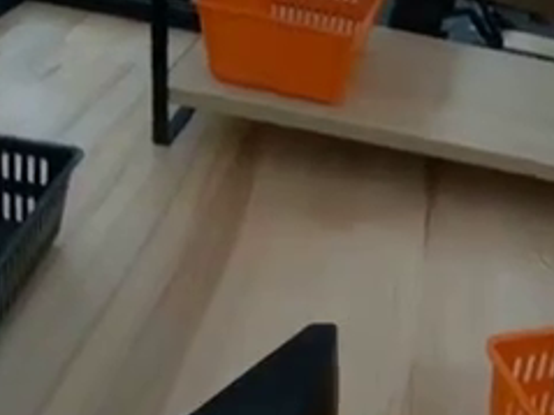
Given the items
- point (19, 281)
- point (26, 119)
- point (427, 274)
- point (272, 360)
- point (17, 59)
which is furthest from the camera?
point (17, 59)

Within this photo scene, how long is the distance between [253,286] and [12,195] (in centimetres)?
14.3

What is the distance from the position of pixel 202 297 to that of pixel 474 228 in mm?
194

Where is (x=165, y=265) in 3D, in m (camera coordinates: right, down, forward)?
(-0.061, 0.033, 0.438)

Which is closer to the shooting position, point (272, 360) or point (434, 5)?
point (272, 360)

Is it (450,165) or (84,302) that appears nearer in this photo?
(84,302)

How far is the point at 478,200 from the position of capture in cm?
52.9

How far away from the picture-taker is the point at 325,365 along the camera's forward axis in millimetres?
90

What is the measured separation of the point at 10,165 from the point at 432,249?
9.88 inches

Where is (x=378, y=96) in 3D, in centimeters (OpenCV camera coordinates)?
(7.6, -8.1, 54.5)

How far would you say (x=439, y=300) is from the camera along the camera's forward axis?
432mm

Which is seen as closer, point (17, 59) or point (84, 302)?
point (84, 302)

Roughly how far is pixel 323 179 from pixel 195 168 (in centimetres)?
8.7

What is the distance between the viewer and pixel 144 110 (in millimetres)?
591

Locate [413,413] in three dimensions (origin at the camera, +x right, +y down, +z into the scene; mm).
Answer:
(67, 101, 358)

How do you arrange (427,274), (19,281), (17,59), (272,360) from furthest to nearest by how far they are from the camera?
1. (17,59)
2. (427,274)
3. (19,281)
4. (272,360)

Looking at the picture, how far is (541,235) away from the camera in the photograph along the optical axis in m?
0.500

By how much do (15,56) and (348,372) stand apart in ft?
1.357

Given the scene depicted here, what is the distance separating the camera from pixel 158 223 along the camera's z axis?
0.470 meters

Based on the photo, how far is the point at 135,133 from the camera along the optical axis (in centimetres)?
56.1

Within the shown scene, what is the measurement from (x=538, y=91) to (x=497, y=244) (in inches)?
6.61

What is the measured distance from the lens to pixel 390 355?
15.35 inches

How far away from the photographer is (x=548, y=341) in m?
0.329
